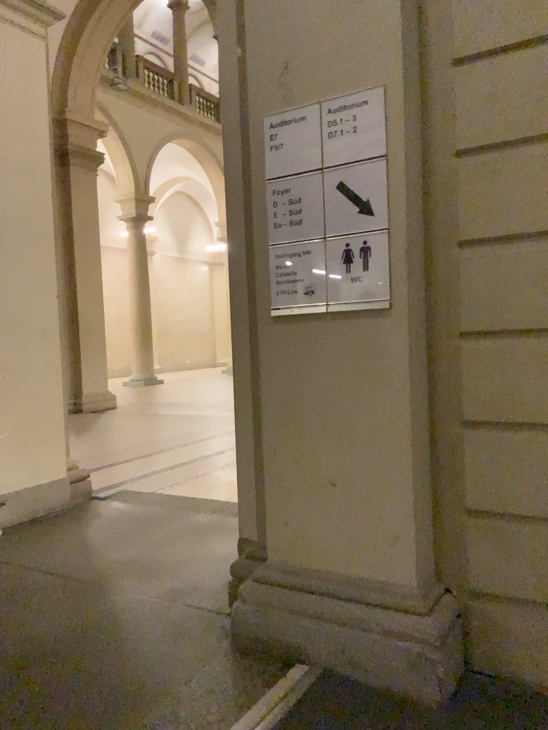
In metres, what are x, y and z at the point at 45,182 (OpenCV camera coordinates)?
(-1.45, -1.12, 3.88)

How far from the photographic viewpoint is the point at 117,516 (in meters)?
3.70

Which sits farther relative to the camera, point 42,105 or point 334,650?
point 42,105

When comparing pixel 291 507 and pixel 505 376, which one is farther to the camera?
pixel 291 507

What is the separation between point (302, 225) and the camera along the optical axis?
2.01 m

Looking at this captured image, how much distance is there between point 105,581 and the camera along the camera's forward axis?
8.91ft

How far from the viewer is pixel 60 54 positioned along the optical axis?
4066 mm

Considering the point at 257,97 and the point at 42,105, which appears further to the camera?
the point at 42,105

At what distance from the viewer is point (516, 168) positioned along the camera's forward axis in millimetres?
1807

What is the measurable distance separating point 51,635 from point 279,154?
1.91m

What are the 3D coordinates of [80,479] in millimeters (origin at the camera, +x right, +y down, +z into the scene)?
(-1259, 797, 3957)

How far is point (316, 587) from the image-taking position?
79.1 inches

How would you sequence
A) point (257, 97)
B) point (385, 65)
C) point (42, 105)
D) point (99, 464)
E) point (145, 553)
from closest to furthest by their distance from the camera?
point (385, 65), point (257, 97), point (145, 553), point (42, 105), point (99, 464)

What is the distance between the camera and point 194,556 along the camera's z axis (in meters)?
3.00

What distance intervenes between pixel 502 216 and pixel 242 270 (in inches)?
41.2

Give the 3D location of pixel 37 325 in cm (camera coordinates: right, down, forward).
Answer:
(-147, -20, 378)

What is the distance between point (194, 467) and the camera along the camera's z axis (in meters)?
4.82

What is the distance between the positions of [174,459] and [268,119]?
346 cm

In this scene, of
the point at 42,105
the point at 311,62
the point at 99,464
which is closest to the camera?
the point at 311,62

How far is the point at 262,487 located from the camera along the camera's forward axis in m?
2.17

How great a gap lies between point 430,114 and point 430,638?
1.62m

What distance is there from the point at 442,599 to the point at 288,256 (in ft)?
3.98

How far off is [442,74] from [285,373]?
109cm
